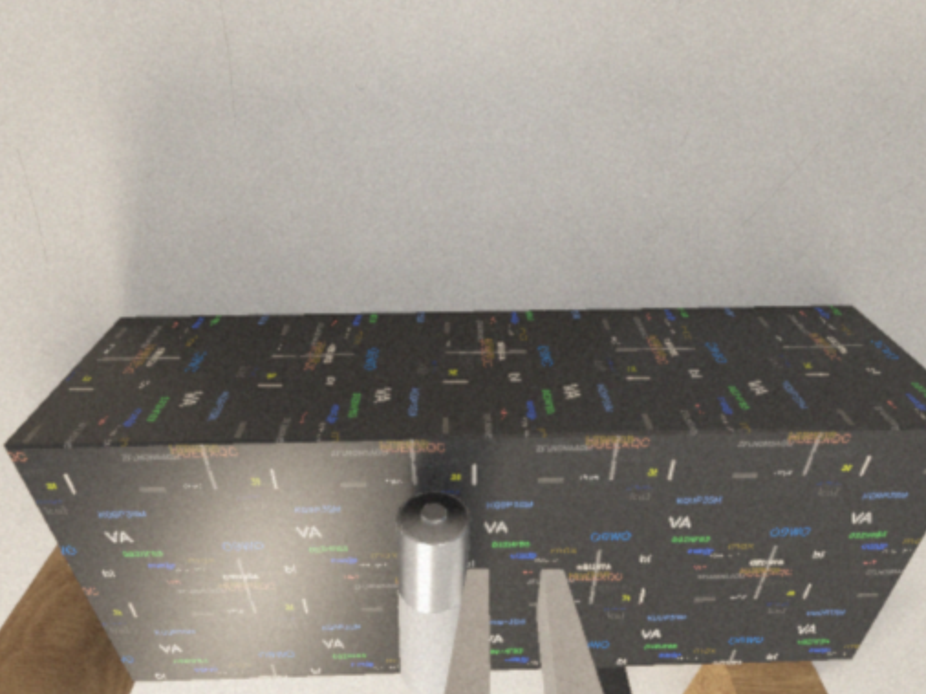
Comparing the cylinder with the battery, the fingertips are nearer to the battery.
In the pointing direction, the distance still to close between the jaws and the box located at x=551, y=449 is 1.1 in.
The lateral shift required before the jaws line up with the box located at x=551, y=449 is 0.4 in to the right.
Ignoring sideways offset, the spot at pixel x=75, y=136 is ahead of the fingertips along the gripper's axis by 3.6 in.
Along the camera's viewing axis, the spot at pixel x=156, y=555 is 6.8 in out.
